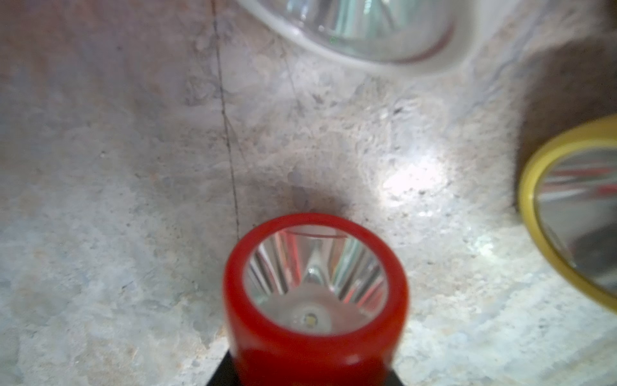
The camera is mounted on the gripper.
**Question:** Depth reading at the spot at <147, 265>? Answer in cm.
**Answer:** Estimated at 9.5 cm.

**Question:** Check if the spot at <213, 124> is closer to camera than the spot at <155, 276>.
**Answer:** Yep.

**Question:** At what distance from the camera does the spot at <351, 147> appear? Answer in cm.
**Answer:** Close to 7.0 cm.

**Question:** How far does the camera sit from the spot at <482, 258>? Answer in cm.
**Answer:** Its depth is about 8.3 cm.

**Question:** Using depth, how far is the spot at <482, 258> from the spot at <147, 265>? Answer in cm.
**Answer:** The distance is about 13.9 cm.

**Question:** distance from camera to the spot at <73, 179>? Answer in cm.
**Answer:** Estimated at 8.1 cm.

